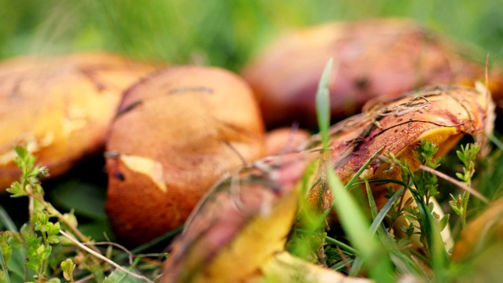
Hey, how wide's the grass blade at 359,231? Report lengths in centimeters.
0.5 centimetres
Given the small green plant at 466,179 and the grass blade at 359,231, return the one farther from the camera.
the small green plant
